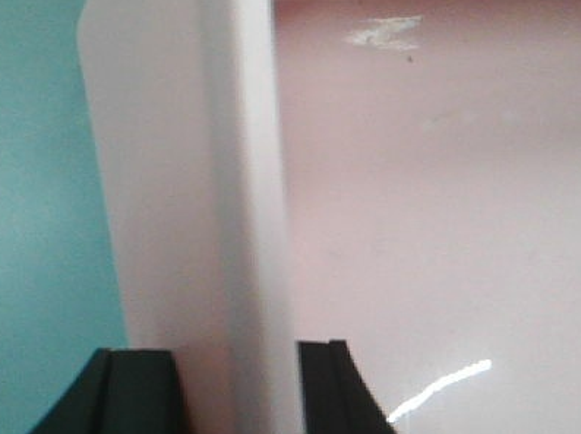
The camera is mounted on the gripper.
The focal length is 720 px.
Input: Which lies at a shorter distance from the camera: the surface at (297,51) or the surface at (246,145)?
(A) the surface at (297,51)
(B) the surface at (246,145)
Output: B
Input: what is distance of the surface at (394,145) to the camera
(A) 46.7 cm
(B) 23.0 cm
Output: B
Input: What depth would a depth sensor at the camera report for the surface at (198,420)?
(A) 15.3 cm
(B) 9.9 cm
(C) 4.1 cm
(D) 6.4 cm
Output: B
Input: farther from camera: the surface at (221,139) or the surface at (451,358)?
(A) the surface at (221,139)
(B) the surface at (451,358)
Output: B
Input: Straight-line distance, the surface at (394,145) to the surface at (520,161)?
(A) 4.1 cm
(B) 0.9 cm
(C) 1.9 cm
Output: A
